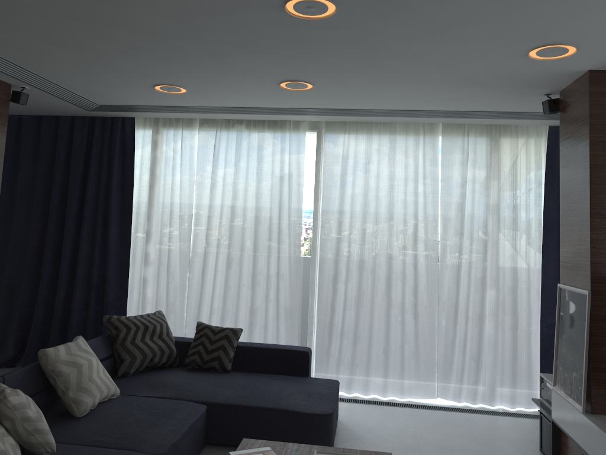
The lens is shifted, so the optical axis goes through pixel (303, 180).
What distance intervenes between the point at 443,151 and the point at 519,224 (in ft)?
3.16

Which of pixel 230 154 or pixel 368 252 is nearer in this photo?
pixel 368 252

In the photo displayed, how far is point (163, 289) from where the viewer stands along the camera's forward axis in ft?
17.1

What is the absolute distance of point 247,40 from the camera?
3.01 m

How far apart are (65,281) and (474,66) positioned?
431cm

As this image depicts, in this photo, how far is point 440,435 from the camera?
3.94 metres

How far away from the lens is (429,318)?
15.8 feet

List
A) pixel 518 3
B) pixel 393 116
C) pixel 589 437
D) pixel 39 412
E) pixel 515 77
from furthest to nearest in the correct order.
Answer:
pixel 393 116
pixel 515 77
pixel 589 437
pixel 39 412
pixel 518 3

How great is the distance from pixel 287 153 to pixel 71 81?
2.07 m

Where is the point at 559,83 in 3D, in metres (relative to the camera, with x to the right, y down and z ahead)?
(1.73, -0.66, 3.53)

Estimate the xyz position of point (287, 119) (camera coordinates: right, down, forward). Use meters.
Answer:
(-0.15, -0.59, 5.09)

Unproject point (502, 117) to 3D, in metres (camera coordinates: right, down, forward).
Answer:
(1.72, -0.55, 4.53)

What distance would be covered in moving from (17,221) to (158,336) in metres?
2.22

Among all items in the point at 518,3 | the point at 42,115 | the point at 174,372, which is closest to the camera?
the point at 518,3

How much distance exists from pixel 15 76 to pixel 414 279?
3731 millimetres

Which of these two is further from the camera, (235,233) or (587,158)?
(235,233)

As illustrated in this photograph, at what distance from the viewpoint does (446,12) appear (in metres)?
2.51

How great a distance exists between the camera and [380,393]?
479 centimetres

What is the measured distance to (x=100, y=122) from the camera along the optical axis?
212 inches

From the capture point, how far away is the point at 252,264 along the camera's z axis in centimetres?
508

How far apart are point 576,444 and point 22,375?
326 cm

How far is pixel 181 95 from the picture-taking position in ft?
14.2

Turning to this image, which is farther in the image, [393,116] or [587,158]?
[393,116]
